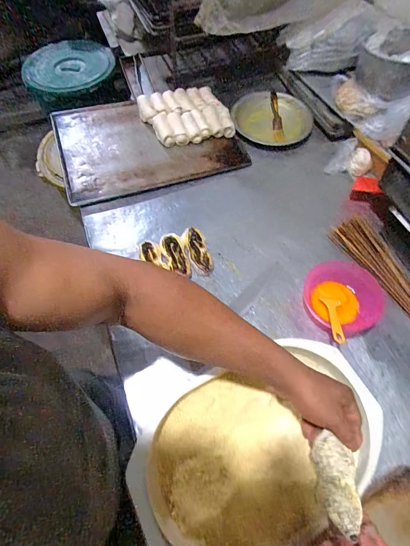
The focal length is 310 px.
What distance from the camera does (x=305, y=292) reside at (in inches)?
23.97

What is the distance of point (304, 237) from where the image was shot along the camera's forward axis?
0.68m

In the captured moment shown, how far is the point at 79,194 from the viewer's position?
71.3cm

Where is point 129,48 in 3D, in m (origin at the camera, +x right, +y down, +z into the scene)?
(-0.317, -0.949, 1.295)

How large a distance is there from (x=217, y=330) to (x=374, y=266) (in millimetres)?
441

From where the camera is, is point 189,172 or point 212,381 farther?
point 189,172

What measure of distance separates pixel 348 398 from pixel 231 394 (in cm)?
17.8

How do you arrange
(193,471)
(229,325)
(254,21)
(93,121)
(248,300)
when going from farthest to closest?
(93,121) > (254,21) > (248,300) > (193,471) > (229,325)

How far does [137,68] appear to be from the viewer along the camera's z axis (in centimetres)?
110.1

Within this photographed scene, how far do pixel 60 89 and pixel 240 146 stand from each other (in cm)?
130.7

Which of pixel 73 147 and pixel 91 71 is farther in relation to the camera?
pixel 91 71

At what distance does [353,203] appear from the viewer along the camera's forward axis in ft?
2.27

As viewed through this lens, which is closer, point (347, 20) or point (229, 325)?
point (229, 325)

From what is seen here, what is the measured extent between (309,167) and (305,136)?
113mm

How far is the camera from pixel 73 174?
2.417 feet

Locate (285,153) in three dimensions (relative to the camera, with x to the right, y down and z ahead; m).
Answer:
(0.212, -0.316, 0.809)

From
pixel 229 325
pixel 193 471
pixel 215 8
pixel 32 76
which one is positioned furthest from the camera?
pixel 32 76

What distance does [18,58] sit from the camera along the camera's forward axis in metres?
1.54

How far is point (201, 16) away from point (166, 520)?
37.32 inches

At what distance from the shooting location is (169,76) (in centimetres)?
107.5

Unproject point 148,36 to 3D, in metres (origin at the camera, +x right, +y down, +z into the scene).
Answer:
(-0.181, -0.765, 0.989)

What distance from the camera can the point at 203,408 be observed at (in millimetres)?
488

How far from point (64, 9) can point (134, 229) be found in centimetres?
144.2
